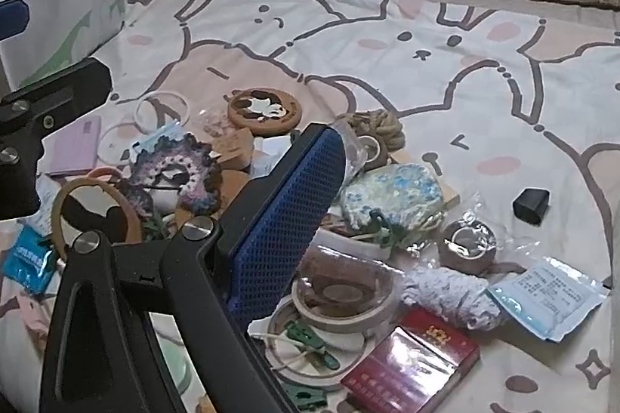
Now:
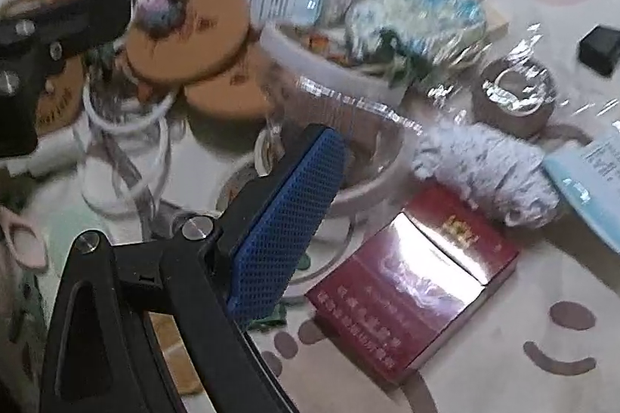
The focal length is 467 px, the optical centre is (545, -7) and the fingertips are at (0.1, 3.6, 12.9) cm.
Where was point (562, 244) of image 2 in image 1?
[510, 340]
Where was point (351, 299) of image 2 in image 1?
[371, 381]
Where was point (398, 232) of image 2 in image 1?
[397, 339]
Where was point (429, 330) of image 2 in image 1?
[424, 396]
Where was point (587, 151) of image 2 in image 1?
[519, 278]
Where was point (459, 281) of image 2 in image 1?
[440, 366]
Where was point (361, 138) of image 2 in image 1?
[365, 282]
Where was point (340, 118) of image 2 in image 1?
[351, 271]
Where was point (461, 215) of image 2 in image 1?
[437, 325]
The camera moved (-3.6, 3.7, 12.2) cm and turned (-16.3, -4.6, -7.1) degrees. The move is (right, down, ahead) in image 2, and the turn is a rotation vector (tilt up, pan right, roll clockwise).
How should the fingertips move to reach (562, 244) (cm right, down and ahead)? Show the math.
In image 1: (510, 340)
Lens distortion: too large to triangulate
Depth ≈ 21.4 cm
Right of the camera ≈ 0.9 cm
Down from the camera ≈ 12.8 cm
From the fingertips = (right, down, depth) - fingertips = (0.9, 12.8, 21.4) - (0.1, 3.6, 12.9) = (0.8, 9.2, 8.5) cm
Between the fingers? no
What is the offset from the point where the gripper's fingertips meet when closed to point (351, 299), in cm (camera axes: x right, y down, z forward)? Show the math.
In image 1: (371, 381)
Lens distortion: too large to triangulate
Depth ≈ 15.6 cm
Right of the camera ≈ -8.3 cm
Down from the camera ≈ 13.1 cm
From the fingertips = (right, down, depth) - fingertips = (-8.3, 13.1, 15.6) - (0.1, 3.6, 12.9) = (-8.4, 9.5, 2.7) cm
Between the fingers? no
